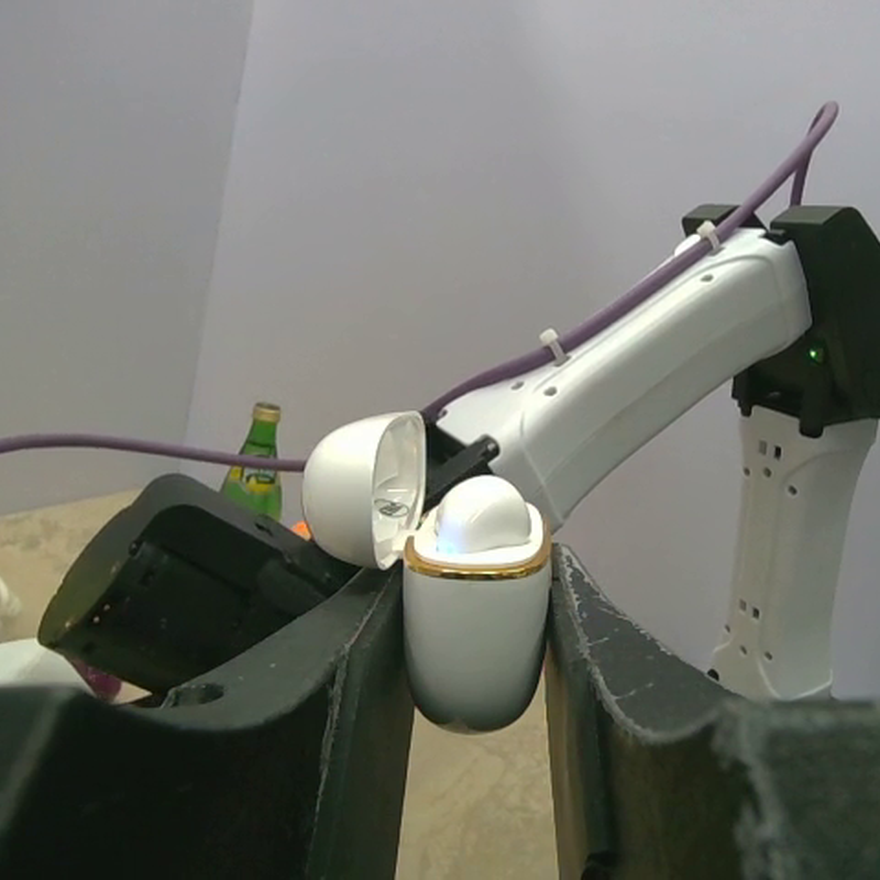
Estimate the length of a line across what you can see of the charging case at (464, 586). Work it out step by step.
Physical size ~ 5.0 cm
Opposite edges: (362, 422), (532, 696)
Apparent size = sqrt((532 - 362)**2 + (696 - 422)**2) = 322 px
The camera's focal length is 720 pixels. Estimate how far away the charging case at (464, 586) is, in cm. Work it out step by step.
Depth = focal length * physical size / apparent size = 720 * 5.0 / 322 = 11.2 cm
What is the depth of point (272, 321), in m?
0.921
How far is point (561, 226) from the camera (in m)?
0.788
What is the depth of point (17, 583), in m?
0.637
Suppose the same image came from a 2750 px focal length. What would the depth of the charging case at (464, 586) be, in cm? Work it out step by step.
Depth = focal length * physical size / apparent size = 2750 * 5.0 / 322 = 42.7 cm
